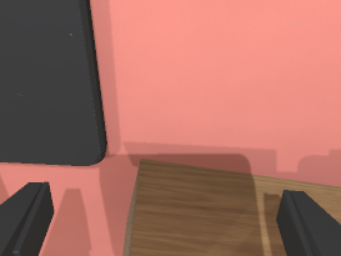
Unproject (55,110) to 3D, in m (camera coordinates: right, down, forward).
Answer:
(-0.044, -0.007, 0.144)

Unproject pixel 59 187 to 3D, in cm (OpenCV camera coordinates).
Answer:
(-5.8, 3.1, 19.8)

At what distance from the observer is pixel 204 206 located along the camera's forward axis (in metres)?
0.167

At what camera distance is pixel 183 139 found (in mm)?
167

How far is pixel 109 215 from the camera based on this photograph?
0.218 meters

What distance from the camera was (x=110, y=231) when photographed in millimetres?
233

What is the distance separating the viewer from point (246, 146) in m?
0.169

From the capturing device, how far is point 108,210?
21.4 centimetres

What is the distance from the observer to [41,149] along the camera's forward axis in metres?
0.161

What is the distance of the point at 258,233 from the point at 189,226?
3.1 centimetres

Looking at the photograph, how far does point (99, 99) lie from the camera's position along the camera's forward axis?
5.59 inches

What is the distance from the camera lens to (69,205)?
0.211 m

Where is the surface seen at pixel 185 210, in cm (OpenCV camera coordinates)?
(0.6, 3.6, 16.4)
